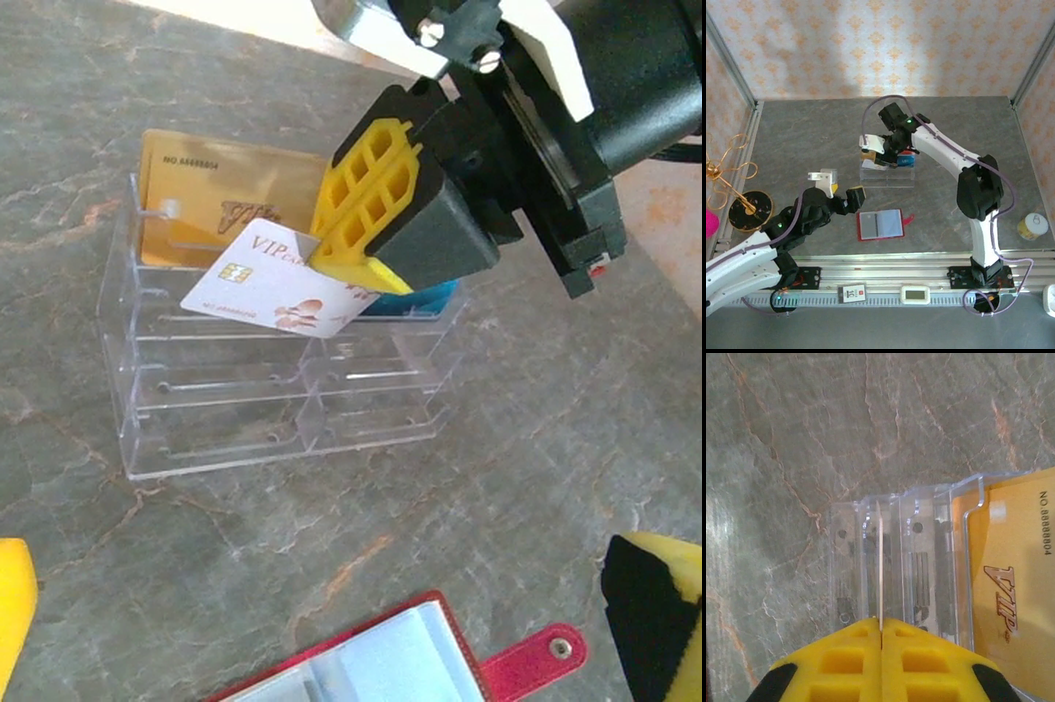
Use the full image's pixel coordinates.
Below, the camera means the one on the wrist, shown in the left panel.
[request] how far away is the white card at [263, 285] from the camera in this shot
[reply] Approx. 9.3 inches
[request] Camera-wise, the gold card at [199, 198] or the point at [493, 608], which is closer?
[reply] The gold card at [199, 198]
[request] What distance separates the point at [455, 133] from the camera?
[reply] Approx. 6.9 inches
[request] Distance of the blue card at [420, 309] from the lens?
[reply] Approx. 13.8 inches
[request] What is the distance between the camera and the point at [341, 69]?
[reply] Approx. 24.9 inches
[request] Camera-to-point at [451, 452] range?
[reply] Approx. 14.9 inches
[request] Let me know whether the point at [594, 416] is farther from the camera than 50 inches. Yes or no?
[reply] No
